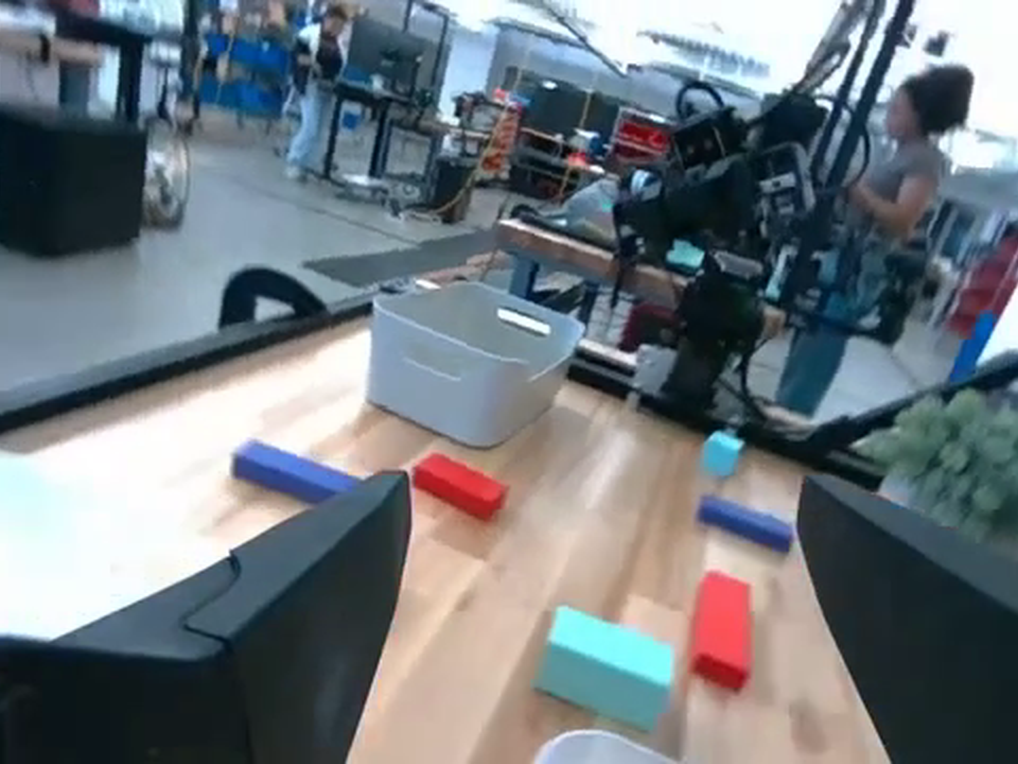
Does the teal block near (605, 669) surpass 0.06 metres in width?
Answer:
nope
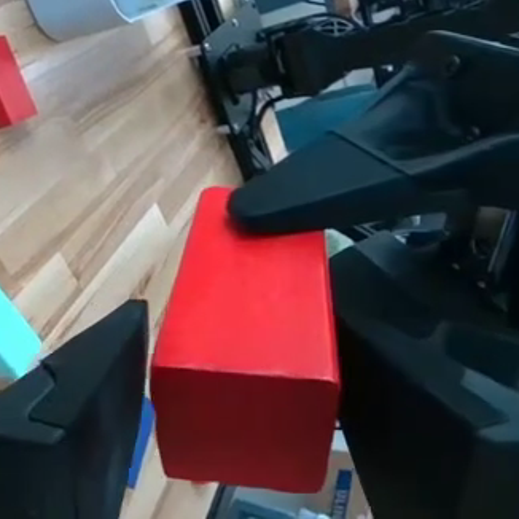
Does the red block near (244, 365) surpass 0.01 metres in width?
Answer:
yep
